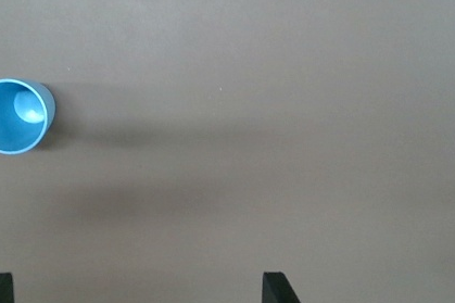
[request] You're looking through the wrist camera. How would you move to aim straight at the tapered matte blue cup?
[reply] Left by 18.4 centimeters and up by 4.2 centimeters.
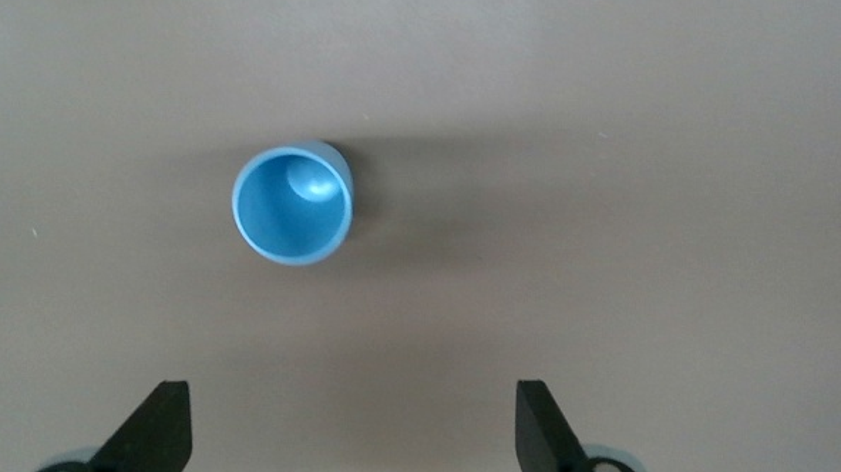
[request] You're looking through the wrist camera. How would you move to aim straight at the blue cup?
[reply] Left by 7.2 centimeters and up by 2.2 centimeters.
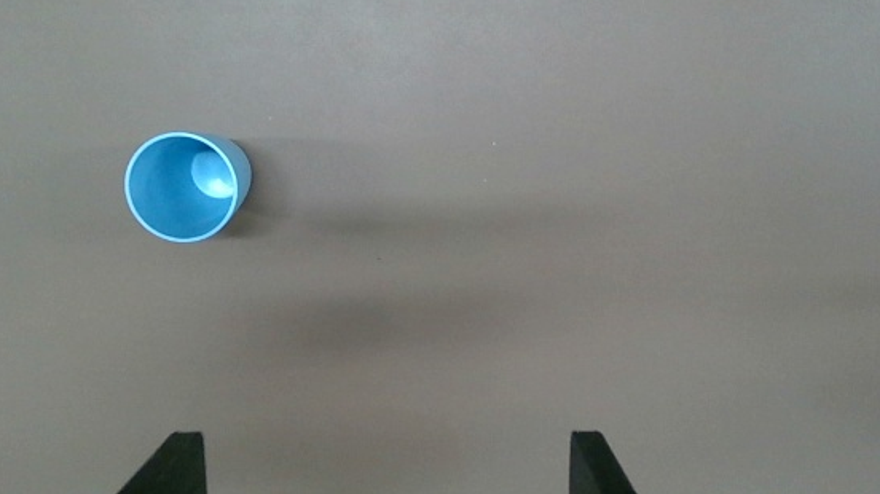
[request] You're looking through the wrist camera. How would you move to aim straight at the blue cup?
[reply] Left by 19.8 centimeters and up by 5.7 centimeters.
